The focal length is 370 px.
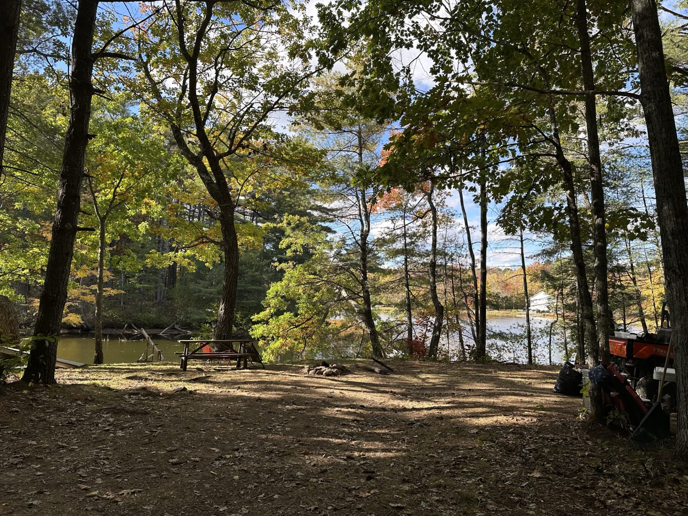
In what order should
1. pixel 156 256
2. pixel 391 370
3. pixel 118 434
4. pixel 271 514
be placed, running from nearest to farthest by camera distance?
pixel 271 514
pixel 118 434
pixel 391 370
pixel 156 256

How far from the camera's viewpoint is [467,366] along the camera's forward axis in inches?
401

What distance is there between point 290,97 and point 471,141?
577 cm

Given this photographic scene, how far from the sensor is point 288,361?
34.1 ft

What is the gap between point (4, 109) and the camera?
171 inches

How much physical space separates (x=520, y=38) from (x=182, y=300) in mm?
28108

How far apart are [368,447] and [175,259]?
10.4 meters

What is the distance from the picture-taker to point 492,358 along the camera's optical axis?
1420 cm

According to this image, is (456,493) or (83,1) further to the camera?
(83,1)

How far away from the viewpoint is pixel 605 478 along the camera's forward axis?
310 centimetres

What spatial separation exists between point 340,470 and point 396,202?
12.2 m

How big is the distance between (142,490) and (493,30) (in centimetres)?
654

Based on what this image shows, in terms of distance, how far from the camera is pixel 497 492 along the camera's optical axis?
294 cm

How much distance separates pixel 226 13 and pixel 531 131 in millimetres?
7430

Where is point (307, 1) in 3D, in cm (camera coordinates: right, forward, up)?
(-90, 909, 625)

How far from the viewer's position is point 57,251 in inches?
211

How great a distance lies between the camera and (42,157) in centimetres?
1091

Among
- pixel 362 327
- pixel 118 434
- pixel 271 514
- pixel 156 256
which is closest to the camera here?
pixel 271 514

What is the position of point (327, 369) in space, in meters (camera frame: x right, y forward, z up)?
(-0.35, 8.02, -2.41)

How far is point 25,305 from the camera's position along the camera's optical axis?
21719mm

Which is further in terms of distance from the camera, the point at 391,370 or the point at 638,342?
the point at 391,370

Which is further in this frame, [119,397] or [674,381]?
[119,397]

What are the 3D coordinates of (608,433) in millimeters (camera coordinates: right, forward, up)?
(2817, 3961, -1869)
